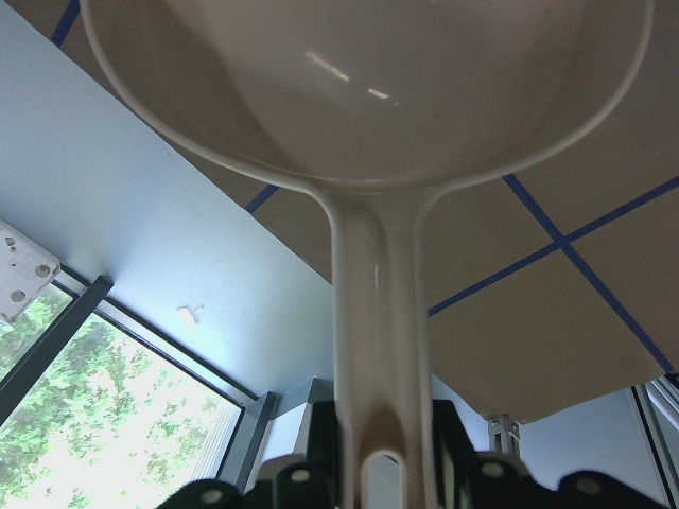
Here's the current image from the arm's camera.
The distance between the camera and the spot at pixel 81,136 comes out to 1.42 m.
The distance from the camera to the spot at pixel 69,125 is 1.40 m.
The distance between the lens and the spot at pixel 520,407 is 0.65 m.
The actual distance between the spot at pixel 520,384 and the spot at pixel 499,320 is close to 0.12 m.
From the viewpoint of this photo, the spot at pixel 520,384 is 0.62 m away.
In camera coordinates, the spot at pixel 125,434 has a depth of 1.82 m.
